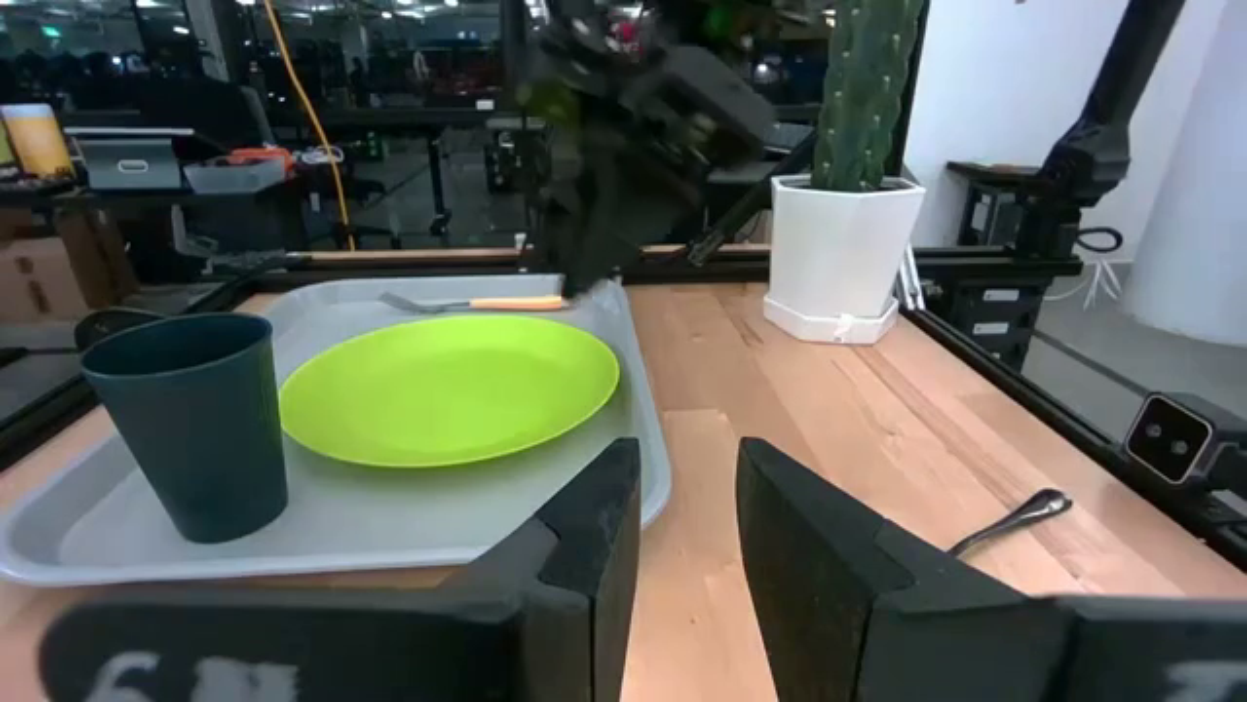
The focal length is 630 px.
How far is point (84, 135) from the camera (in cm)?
167.8
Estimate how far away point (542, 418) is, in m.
0.447
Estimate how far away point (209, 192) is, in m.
1.786
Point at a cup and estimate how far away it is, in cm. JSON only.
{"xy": [180, 373], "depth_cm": 28.4}
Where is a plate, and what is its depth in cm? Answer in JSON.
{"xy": [449, 390], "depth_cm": 48.9}
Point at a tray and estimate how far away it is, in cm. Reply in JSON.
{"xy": [371, 517], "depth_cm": 35.4}
